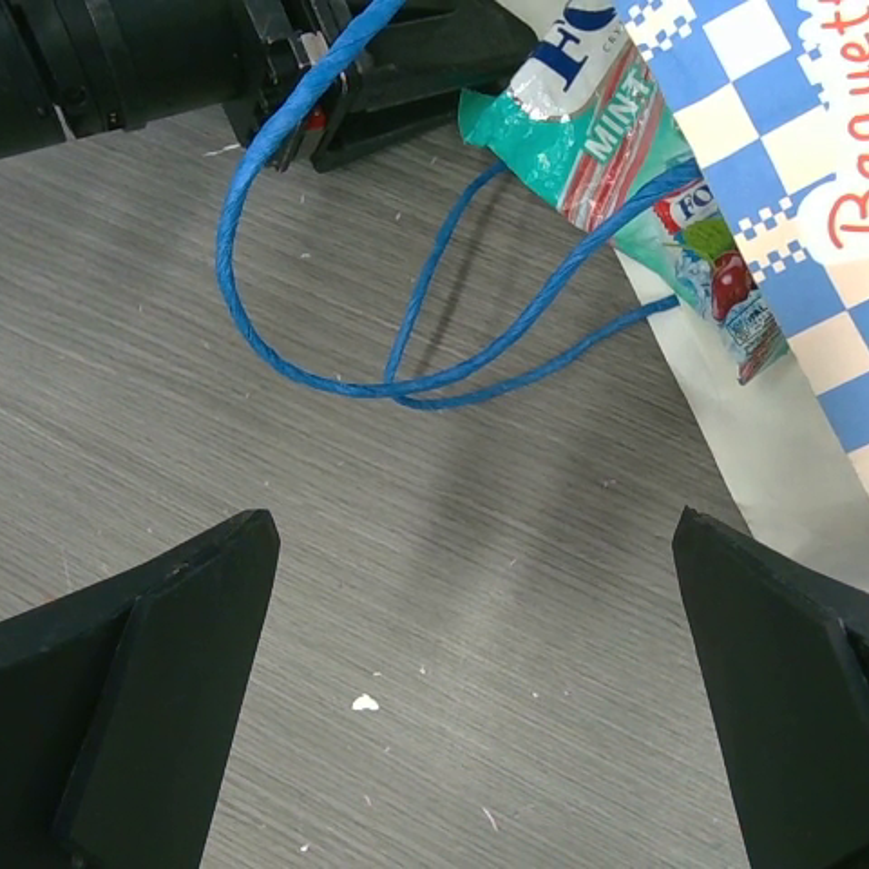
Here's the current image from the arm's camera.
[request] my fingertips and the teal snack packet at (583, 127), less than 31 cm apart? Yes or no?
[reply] Yes
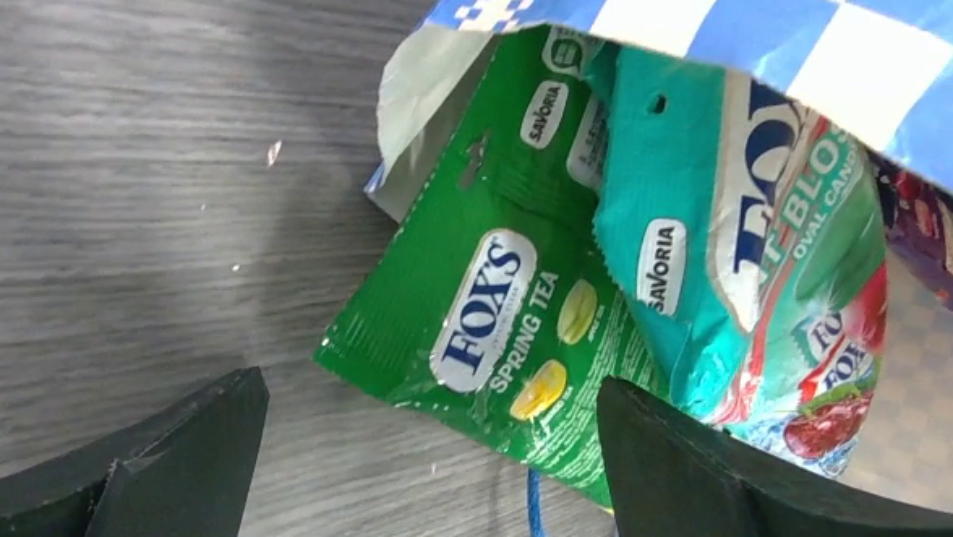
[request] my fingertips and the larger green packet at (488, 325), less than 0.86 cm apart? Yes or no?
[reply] No
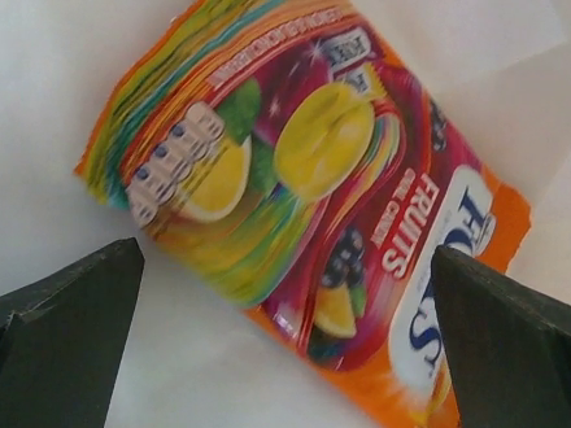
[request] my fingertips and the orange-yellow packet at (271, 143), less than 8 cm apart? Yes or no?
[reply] Yes
